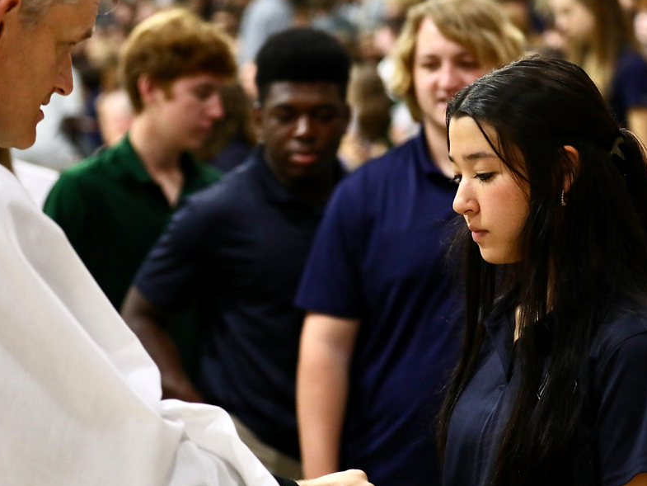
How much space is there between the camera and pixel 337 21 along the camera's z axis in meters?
11.4

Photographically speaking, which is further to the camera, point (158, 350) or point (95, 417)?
point (158, 350)

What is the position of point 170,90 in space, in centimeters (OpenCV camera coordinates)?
(-50, -50, 371)

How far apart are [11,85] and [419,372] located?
4.35 feet

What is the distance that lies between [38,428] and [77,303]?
0.67ft

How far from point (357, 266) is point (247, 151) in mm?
2438

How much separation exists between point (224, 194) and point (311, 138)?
0.97 feet

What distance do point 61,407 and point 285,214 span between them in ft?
5.33

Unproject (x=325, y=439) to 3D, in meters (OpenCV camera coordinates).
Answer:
(0.00, 0.49, 2.80)

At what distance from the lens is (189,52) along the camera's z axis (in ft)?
12.2

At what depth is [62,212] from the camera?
3512 millimetres

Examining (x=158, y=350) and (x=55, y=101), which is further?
(x=55, y=101)

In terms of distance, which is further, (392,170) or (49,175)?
(49,175)

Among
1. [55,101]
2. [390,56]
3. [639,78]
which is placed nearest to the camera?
[639,78]

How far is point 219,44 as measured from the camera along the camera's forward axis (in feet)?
12.4

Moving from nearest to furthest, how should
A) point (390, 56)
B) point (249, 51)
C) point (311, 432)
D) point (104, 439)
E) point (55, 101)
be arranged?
1. point (104, 439)
2. point (311, 432)
3. point (390, 56)
4. point (55, 101)
5. point (249, 51)

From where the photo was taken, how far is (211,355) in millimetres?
3244

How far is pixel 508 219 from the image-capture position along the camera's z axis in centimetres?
185

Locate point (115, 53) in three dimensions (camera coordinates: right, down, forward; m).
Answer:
(-1.76, -1.61, 9.60)

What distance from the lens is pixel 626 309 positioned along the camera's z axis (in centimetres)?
173

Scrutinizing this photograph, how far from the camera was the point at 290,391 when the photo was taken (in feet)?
10.0

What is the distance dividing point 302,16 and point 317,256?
8787 millimetres

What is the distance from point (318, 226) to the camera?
3.15 metres
